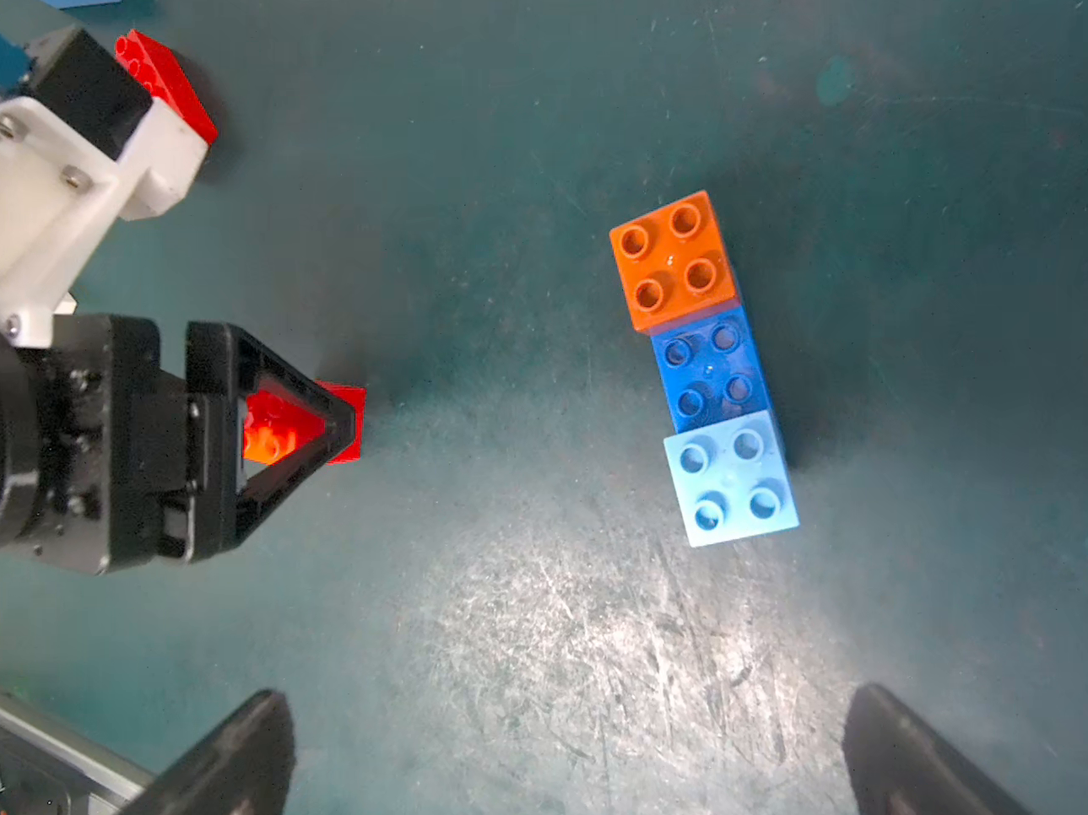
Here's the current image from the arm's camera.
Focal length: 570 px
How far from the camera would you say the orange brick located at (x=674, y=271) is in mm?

That's 174 millimetres.

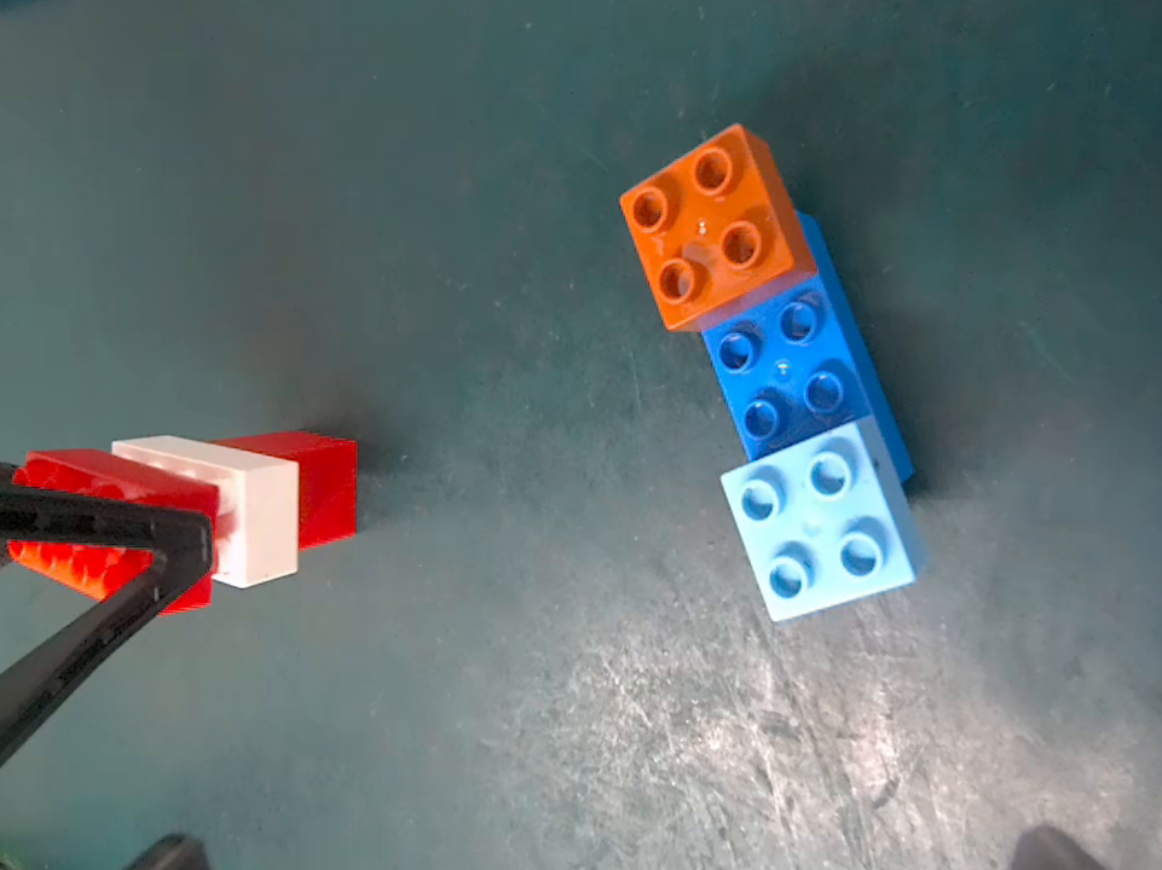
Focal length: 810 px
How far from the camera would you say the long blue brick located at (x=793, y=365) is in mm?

That's 191 millimetres.

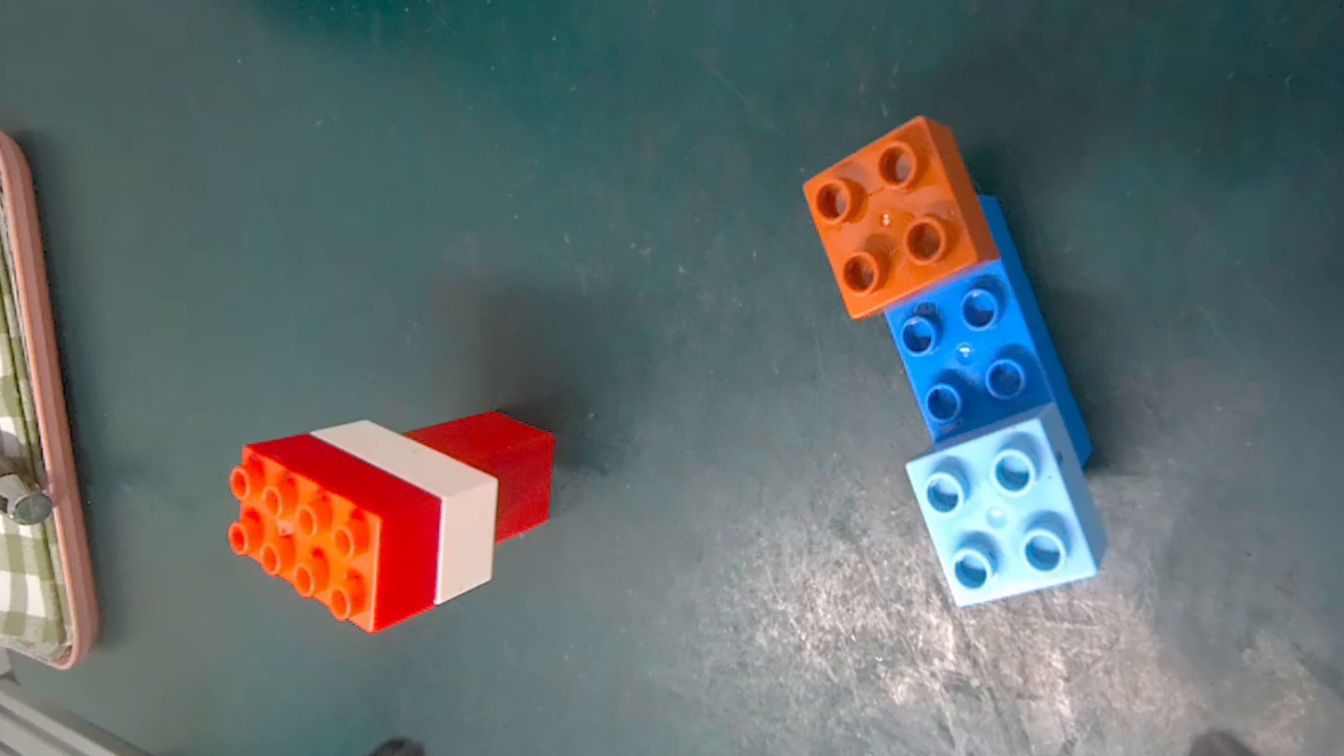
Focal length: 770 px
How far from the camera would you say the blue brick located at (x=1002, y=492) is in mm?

That's 159 millimetres.

